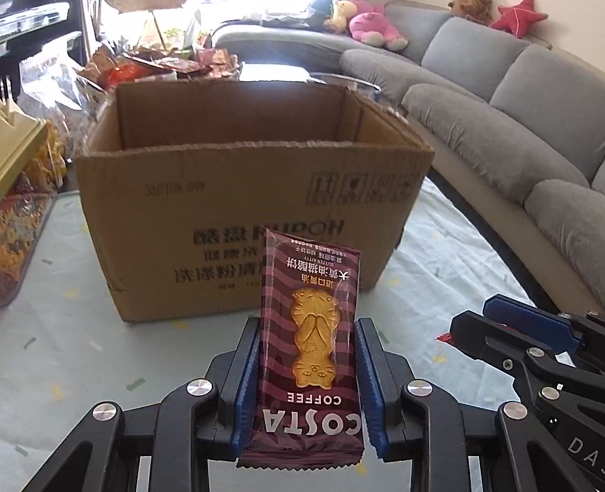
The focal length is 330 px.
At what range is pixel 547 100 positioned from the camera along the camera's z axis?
42.49 inches

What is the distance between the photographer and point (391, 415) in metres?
0.07

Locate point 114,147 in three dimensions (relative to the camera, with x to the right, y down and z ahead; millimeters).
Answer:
(-158, -82, 232)

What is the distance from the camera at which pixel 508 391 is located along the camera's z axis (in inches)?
9.30

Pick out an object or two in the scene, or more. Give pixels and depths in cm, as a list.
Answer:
- maroon Costa biscuit packet (306, 335): 11.4 cm
- open cardboard box (255, 202): 18.9 cm

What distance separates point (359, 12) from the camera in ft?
6.71

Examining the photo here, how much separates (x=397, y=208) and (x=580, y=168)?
54.86 inches

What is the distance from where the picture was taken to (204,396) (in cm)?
7.5

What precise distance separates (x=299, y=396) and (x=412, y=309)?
224 mm

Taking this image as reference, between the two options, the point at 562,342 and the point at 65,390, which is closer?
the point at 562,342

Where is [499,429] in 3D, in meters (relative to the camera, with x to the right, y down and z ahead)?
(0.049, 0.046, 0.061)

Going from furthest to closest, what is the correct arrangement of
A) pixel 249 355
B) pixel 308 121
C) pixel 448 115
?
pixel 448 115 → pixel 308 121 → pixel 249 355

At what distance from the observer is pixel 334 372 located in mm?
109

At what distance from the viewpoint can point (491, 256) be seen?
386 mm

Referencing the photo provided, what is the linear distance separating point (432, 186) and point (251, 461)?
1.579ft

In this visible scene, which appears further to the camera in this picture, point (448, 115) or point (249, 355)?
point (448, 115)

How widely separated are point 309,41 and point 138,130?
68.89 inches

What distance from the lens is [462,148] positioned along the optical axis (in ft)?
3.13
